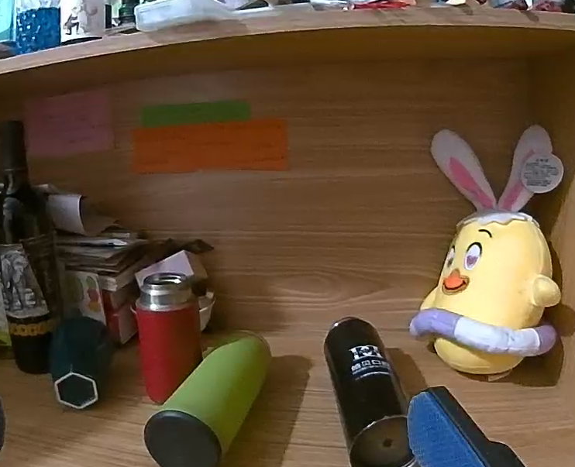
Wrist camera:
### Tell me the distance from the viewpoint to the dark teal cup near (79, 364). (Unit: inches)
about 16.5 inches

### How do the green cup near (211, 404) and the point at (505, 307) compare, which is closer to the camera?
the green cup near (211, 404)

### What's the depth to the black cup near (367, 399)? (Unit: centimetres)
about 35.8 centimetres

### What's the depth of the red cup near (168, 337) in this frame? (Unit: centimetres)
about 42.3 centimetres

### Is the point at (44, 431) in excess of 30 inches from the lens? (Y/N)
N

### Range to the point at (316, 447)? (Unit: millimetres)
about 384 millimetres

